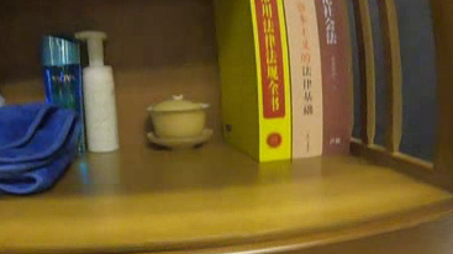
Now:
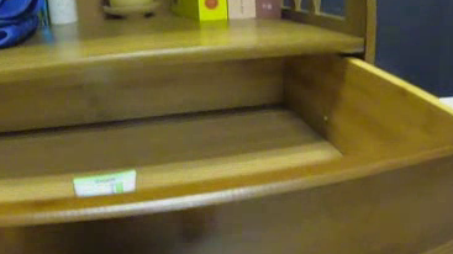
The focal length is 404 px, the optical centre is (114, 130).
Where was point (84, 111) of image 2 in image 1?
out of view
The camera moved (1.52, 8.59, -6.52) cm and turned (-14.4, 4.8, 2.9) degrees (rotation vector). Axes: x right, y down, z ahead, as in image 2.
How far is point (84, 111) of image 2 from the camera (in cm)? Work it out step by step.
Same point in image 1: out of view, so can't triangulate
Estimated depth ≈ 51.6 cm
